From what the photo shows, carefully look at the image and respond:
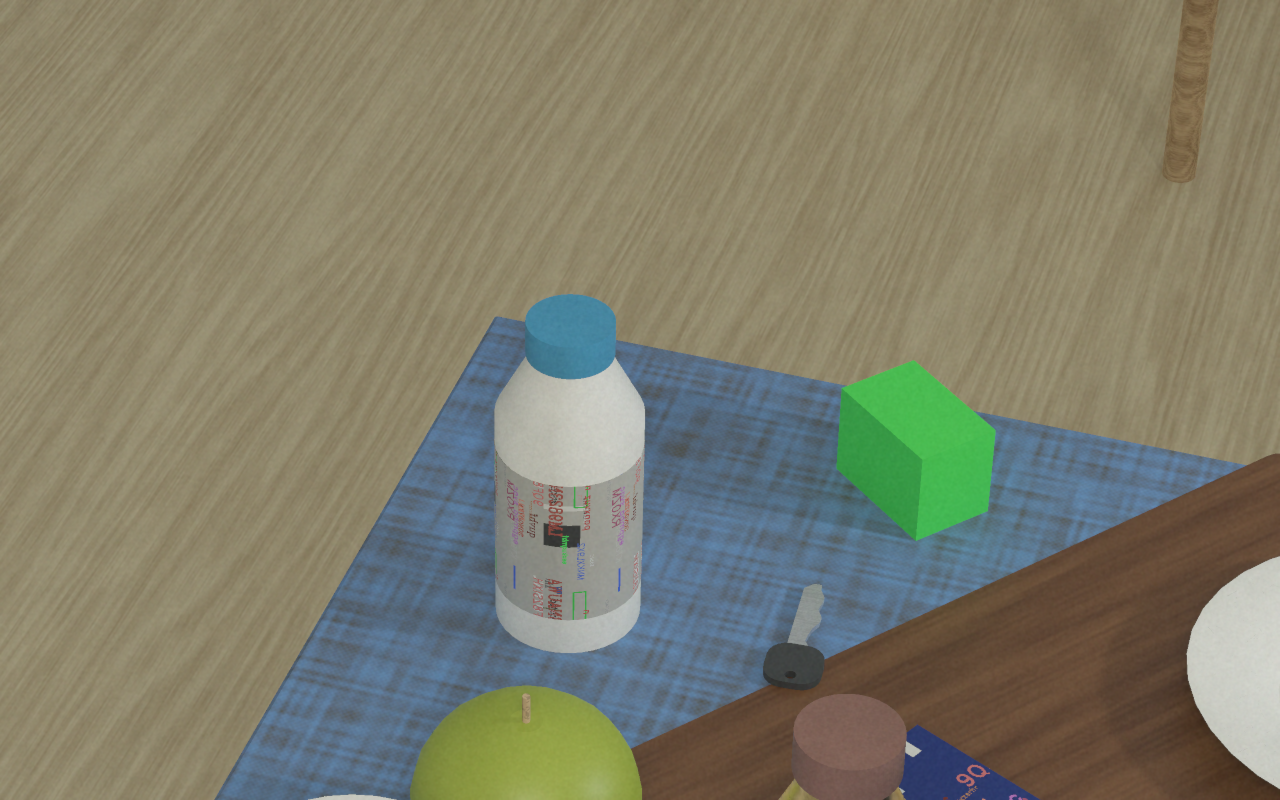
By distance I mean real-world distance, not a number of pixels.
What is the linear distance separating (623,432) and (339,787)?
0.492 ft

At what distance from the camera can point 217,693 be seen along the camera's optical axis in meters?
2.536

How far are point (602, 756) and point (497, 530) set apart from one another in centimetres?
14.1

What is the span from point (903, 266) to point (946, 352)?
0.386 ft

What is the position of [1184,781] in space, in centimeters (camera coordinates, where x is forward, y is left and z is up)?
(123.0, -18.1, -12.7)

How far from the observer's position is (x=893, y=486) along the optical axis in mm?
1329

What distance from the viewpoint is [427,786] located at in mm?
1149

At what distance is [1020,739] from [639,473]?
0.513 ft

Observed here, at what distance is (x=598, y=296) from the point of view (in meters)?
2.915

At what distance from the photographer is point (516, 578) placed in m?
1.265

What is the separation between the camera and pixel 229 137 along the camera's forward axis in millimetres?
3085

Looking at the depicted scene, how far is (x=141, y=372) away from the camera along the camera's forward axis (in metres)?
2.825

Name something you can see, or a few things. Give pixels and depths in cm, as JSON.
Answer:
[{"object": "key", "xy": [797, 649], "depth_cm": 127.5}, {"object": "bottle", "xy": [569, 483], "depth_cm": 123.1}]

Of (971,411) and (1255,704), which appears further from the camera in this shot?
(971,411)

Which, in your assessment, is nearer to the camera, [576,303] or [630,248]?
[576,303]

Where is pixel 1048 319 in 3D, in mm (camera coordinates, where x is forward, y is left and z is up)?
(2902, -320, 63)

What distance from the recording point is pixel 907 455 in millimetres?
1313

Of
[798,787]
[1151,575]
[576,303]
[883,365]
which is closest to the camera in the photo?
[798,787]
